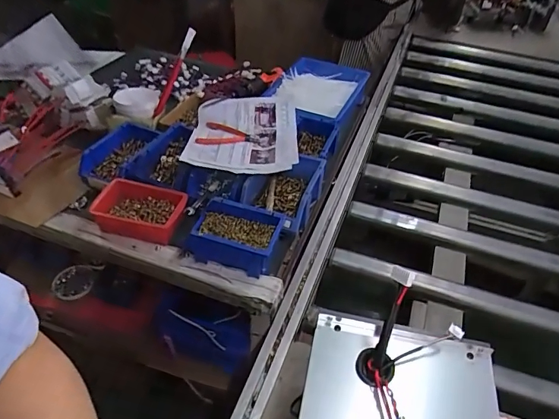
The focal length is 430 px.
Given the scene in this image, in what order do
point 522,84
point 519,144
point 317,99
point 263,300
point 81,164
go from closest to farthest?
point 263,300, point 81,164, point 317,99, point 519,144, point 522,84

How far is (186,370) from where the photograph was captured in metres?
0.982

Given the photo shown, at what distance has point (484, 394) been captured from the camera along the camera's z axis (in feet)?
1.522

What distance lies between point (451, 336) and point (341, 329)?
0.407 ft

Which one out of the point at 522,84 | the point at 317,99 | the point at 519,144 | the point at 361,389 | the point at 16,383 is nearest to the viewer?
the point at 16,383

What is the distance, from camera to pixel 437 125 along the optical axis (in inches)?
47.42

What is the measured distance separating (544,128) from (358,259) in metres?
0.838

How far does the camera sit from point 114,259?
2.530 ft

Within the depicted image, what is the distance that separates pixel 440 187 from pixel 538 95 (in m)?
0.681

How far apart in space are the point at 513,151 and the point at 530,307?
583 millimetres

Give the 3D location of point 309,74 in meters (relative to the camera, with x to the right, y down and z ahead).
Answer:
(0.083, -0.369, 1.158)

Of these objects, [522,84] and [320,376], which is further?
[522,84]

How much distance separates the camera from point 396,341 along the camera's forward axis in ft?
1.597

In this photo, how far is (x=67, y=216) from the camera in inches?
32.30

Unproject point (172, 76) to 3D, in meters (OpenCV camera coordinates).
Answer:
(-0.282, -0.354, 1.147)

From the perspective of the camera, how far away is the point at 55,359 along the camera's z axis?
348mm

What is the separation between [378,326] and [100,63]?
1269 millimetres

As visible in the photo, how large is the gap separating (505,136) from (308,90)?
0.576m

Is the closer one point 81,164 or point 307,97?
point 81,164

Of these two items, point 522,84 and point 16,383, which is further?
point 522,84

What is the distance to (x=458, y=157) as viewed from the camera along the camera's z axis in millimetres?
1086

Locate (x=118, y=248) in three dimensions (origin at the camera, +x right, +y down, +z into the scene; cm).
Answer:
(-28.1, 6.8, 76.1)

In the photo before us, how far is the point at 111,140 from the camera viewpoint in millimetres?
935
